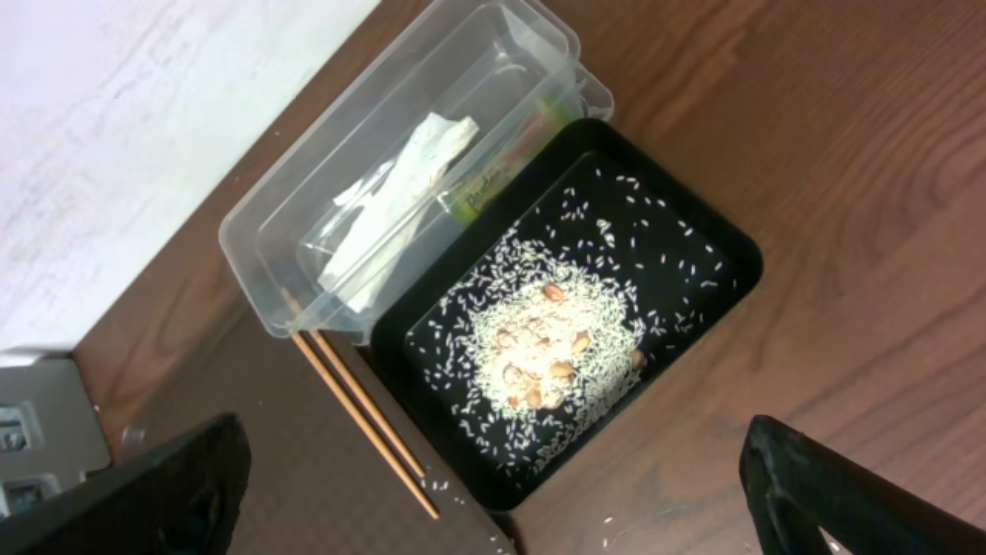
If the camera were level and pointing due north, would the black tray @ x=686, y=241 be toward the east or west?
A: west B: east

B

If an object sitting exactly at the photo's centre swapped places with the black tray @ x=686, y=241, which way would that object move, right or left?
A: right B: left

A

